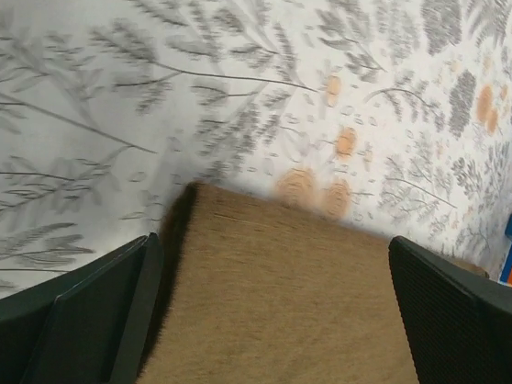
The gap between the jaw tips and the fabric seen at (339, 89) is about 4.8 inches.
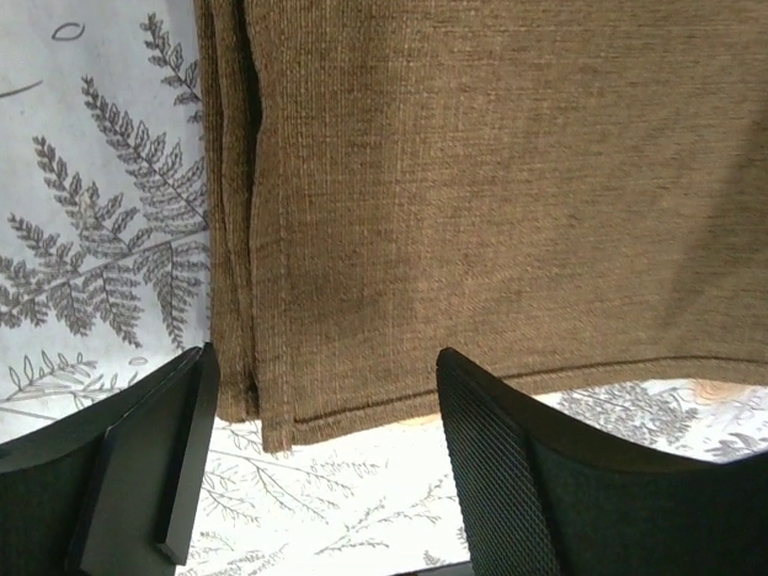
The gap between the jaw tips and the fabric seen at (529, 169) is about 3.2 inches.
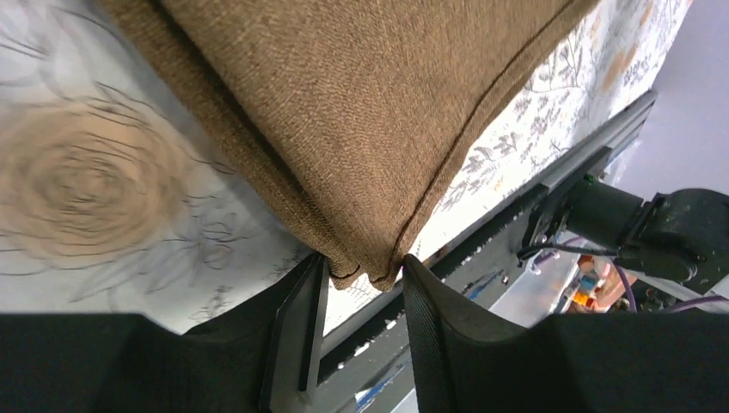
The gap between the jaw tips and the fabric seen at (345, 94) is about 2.5 inches.
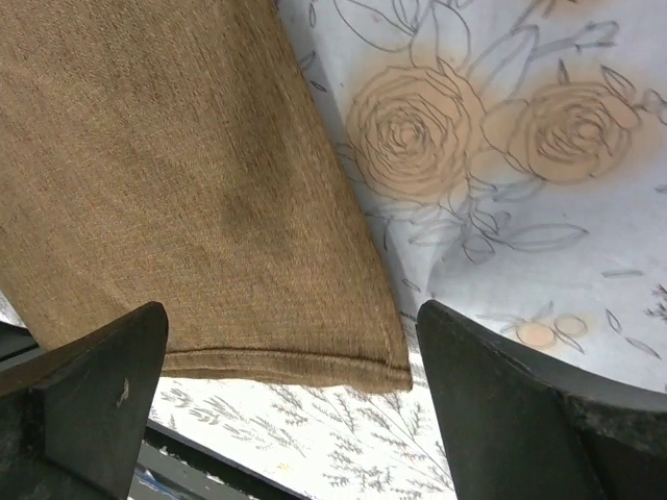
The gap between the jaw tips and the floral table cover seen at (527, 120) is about 3.5 inches.
